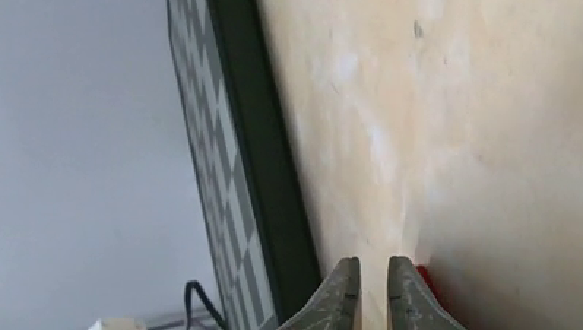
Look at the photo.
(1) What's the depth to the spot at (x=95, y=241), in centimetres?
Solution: 80.6 cm.
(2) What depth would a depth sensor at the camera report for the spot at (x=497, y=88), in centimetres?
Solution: 10.1 cm.
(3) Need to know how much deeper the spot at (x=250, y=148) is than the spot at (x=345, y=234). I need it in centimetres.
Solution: 5.9 cm.
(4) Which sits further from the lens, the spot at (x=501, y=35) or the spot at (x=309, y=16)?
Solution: The spot at (x=309, y=16).
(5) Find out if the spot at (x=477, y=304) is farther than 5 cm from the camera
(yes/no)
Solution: Yes.
